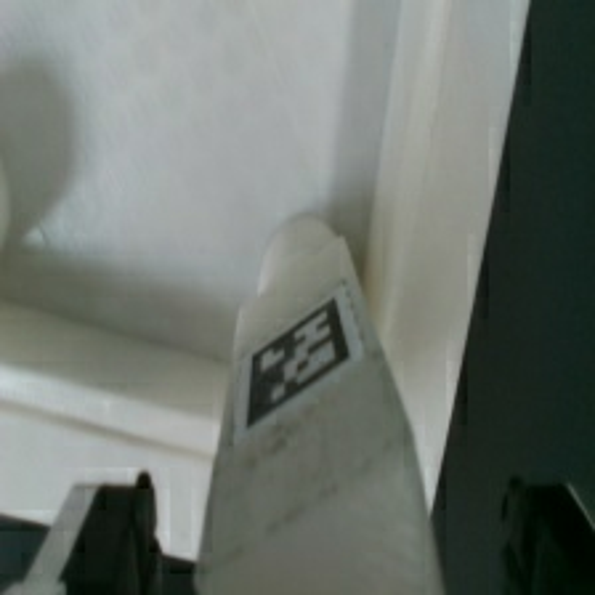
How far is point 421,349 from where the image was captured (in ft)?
0.412

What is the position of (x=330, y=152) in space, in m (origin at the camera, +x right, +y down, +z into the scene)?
(0.010, -0.026, 0.140)

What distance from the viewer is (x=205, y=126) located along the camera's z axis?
0.447ft

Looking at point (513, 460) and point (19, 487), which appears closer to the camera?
point (19, 487)

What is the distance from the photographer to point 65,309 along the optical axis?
0.144m

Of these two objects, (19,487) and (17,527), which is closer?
(19,487)

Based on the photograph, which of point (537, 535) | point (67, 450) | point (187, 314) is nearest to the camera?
point (537, 535)

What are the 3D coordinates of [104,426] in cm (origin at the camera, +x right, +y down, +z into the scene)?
(-5.8, 2.2, 12.4)

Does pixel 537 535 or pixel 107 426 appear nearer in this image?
pixel 537 535

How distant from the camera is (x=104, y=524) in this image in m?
0.072

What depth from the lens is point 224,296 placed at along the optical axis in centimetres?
14.6

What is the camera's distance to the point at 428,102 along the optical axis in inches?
4.46

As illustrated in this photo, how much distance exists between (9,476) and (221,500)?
0.095 metres

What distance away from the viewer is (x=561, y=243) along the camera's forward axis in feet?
0.496

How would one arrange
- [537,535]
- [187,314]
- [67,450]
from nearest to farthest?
1. [537,535]
2. [67,450]
3. [187,314]

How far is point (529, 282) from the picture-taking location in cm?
15.3

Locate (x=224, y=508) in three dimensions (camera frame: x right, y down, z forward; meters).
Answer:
(-0.012, 0.019, 0.064)

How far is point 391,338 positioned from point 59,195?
0.110m

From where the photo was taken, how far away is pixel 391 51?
135mm

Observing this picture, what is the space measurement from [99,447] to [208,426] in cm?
3.2

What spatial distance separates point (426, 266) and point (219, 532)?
80mm

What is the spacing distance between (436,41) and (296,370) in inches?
2.57

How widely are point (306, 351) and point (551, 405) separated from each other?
12.4 centimetres
